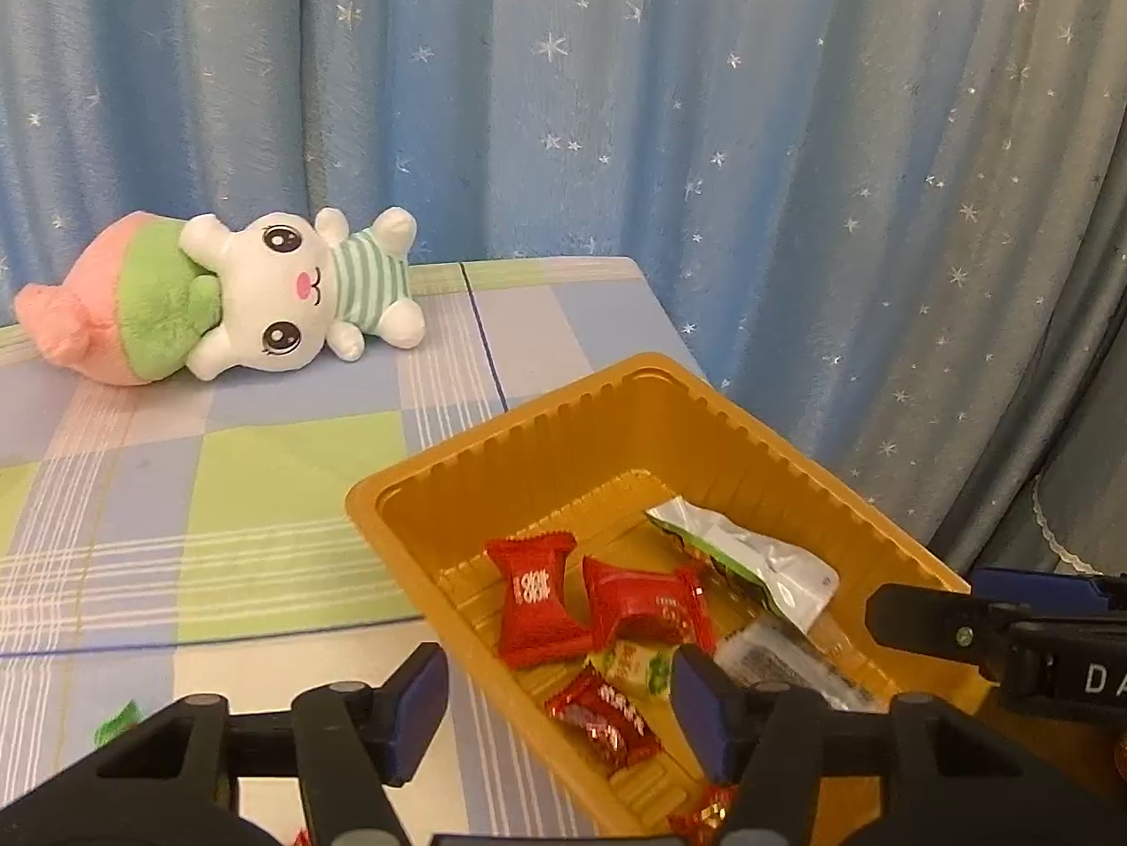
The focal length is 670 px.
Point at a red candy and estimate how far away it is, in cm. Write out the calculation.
Pixel: (535, 625)
Opposite edges: (531, 538), (547, 661)
Apparent size = sqrt((547 - 531)^2 + (661 - 538)^2) = 124 px
Real size ≈ 6.2 cm
Distance = focal length * real size / apparent size = 670 * 6.2 / 124 = 33.5 cm
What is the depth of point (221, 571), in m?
0.347
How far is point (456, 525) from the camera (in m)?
0.346
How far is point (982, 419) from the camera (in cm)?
102.7
